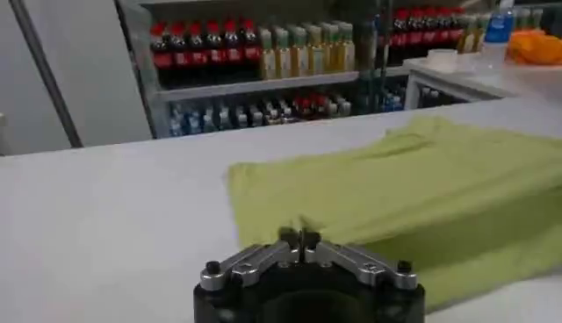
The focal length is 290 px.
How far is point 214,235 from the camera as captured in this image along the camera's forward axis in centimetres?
32.5

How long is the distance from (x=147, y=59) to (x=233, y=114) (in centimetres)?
43.9

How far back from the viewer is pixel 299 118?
4.492 ft

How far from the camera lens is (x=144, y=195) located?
40.7 centimetres

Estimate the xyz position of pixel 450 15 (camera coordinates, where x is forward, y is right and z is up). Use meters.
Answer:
(1.339, 0.784, 0.699)

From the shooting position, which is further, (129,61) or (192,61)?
(129,61)

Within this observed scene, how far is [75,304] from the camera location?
0.26 meters

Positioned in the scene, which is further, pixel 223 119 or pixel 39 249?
pixel 223 119

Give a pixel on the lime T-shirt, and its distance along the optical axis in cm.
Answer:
(413,190), 37.5 cm

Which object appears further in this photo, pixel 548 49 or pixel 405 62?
pixel 405 62

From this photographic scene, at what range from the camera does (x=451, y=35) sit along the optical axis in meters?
1.35

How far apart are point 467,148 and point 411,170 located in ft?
0.41

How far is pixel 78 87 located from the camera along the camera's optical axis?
1.67m

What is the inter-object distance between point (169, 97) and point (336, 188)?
1.03 m

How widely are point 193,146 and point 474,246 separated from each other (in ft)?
1.50

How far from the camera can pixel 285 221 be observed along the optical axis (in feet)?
1.10

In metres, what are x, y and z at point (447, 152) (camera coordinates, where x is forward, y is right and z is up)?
(0.454, 0.261, 0.021)

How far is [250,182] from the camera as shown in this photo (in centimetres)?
41.8
